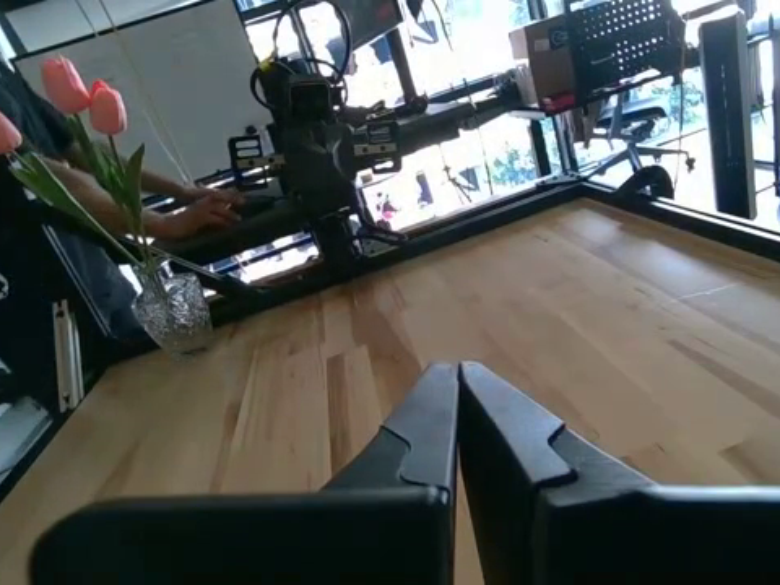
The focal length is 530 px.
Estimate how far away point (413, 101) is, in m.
1.301
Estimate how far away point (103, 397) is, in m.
0.638
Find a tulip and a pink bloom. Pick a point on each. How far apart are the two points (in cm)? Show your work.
Tulip: pixel (64, 83), depth: about 46.6 cm
Pink bloom: pixel (106, 99), depth: about 48.3 cm
Difference in the image plane: about 2.9 cm
Depth difference = 48.3 - 46.6 = 1.7 cm
Straight-line distance = sqrt(difference in the image plane^2 + depth difference^2) = sqrt(2.9^2 + 1.7^2) = 3.4 cm
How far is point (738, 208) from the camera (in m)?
2.330
